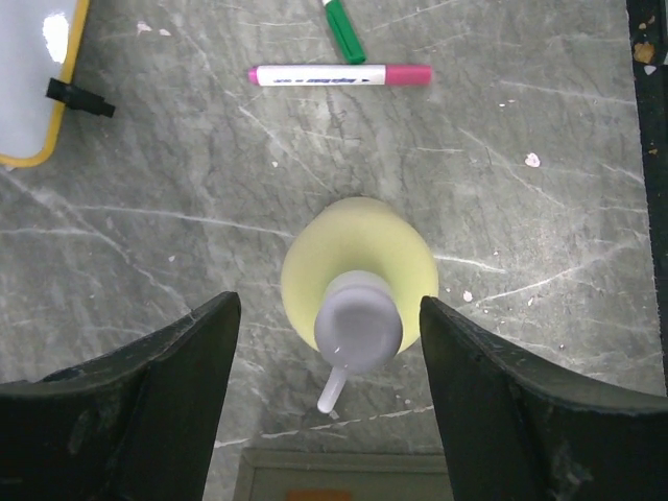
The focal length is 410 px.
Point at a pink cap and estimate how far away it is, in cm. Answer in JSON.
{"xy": [400, 73], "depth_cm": 27.0}
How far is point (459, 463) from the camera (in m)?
0.12
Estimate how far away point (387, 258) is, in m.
0.18
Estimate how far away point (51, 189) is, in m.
0.31
